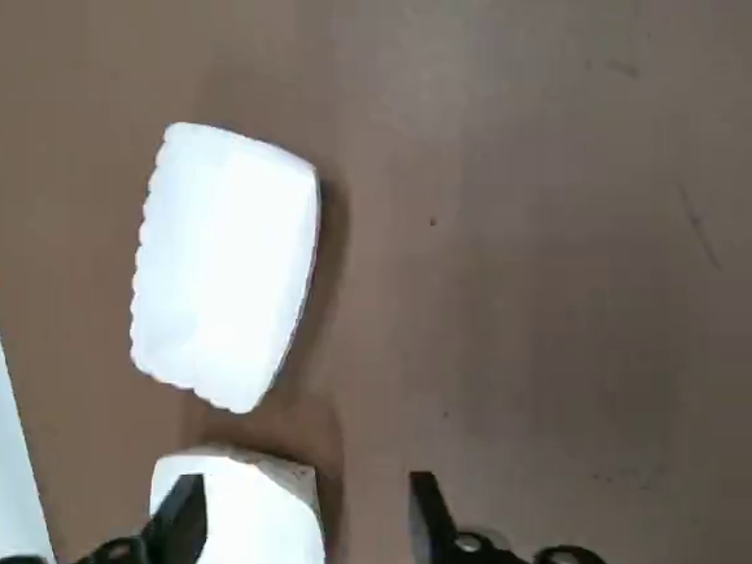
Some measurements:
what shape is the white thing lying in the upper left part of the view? roughly rectangular, with wavy scalloped edges
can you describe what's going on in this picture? a black two-fingered gripper is over a plain brownish surface. a white piece with a scalloped edge lies on the left, with another white object below it near the left finger. part of something pale shows at the left edge, and the right side is mostly empty apart from a few marks and specks.
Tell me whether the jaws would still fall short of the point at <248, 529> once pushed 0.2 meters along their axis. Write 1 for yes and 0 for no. 0
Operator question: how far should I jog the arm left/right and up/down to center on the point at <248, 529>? Pointing the fingers straight at the point at <248, 529> calls for a shift of 0.043 meters left and 0.082 meters down.
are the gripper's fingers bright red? no, the gripper's fingers are black.
